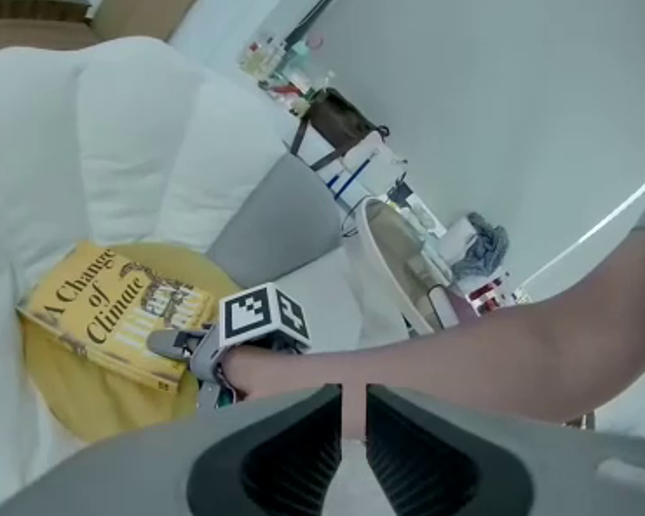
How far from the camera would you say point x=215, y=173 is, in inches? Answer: 21.3 inches
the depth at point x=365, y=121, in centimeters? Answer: 107.1 centimeters
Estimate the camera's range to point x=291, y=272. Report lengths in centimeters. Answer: 61.3 centimeters
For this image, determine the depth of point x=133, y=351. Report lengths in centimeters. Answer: 31.8 centimeters
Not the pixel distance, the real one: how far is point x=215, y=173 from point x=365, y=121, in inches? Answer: 31.2 inches
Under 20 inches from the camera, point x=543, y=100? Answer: nope
